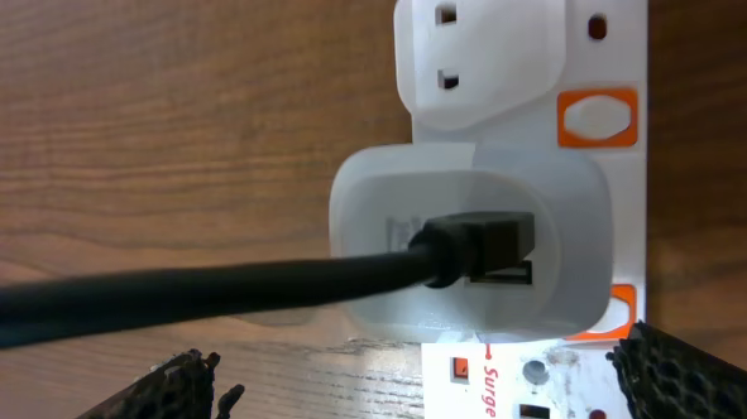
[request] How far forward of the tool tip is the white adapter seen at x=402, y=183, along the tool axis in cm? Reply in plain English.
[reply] Moving straight along its axis, the tool tip reaches the level of the white adapter seen at x=402, y=183 after 2.1 centimeters.
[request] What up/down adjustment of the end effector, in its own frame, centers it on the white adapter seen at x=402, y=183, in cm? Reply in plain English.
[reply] The gripper's vertical error to the white adapter seen at x=402, y=183, expressed in its own frame, is 4.0 centimeters up.
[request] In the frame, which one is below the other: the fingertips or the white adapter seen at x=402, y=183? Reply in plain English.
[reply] In the frame, the fingertips are below the white adapter seen at x=402, y=183.
